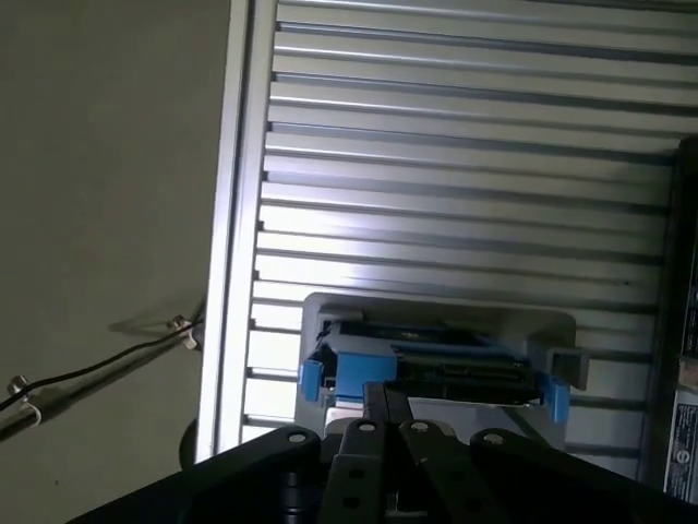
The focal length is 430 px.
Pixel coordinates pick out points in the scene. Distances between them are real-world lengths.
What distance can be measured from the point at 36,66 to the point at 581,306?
1463mm

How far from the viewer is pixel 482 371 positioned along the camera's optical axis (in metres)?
0.194

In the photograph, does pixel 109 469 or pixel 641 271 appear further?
pixel 109 469

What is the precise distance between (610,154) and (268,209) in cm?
27.5

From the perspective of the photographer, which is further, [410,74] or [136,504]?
[410,74]

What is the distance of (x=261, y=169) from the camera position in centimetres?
34.5

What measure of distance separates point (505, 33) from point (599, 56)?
0.249ft

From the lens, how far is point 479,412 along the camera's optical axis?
0.335 m

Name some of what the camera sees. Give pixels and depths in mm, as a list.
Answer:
- disk [437, 366]: 194 mm

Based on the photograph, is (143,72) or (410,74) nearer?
(410,74)

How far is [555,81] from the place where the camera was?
1.098ft

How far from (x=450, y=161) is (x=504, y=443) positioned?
0.272 metres

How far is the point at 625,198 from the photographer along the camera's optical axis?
1.104ft

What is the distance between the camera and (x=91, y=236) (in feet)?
3.843

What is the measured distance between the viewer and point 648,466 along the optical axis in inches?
12.91

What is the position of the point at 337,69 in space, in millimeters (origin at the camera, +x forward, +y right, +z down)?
(340, -11, -156)

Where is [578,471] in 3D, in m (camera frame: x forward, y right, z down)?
(0.090, 0.049, 0.044)

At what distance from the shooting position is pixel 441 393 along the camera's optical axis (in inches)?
7.45
